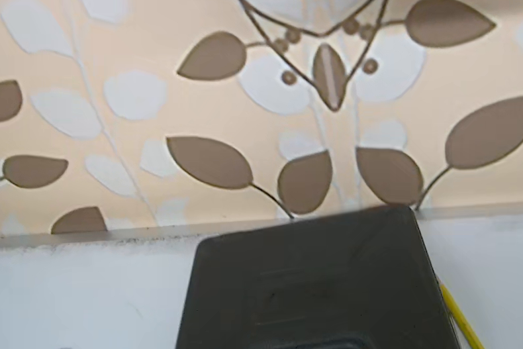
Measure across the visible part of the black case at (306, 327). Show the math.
Physical size ≈ 23.4 cm
Opposite edges: (177, 334), (452, 321)
Size in pixels = √((452 − 177)² + (334 − 321)²) = 275 px
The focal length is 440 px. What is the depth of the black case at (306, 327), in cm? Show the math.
Depth = focal length × physical size ÷ size in pixels = 440 × 23.4 ÷ 275 = 37.4 cm
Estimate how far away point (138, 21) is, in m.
0.470
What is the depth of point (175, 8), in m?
0.457
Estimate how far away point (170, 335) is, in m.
0.478
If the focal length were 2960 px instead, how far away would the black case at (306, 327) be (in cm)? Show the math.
Depth = focal length × physical size ÷ size in pixels = 2960 × 23.4 ÷ 275 = 251.9 cm
